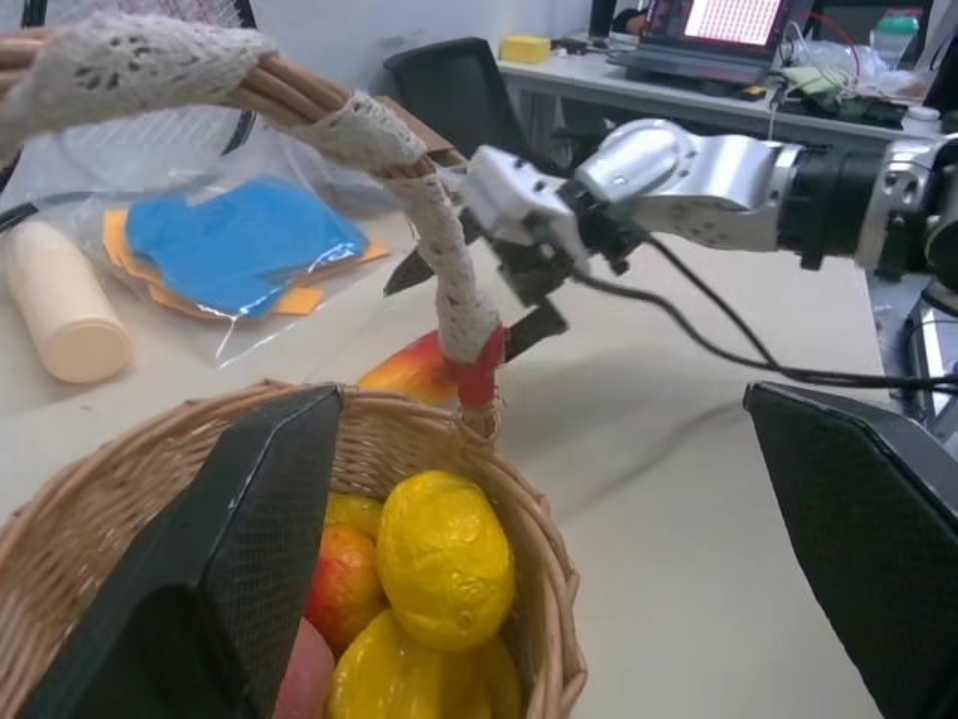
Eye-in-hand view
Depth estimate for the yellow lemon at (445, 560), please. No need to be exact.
20 centimetres.
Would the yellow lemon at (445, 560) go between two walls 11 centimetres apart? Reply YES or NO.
YES.
